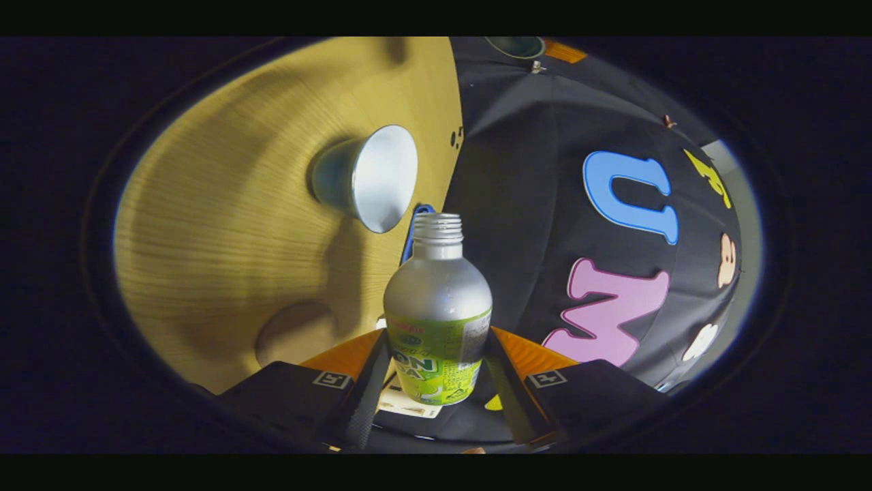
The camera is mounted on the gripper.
The bottle near (437, 292) — how wide is it in reality in cm? A rough figure will do. Say it as you would aloud.
Answer:
Six centimetres
What's the depth to the bottle near (437, 292) in cm? A rough figure will do. Say it as you would aloud.
Answer:
Ten centimetres
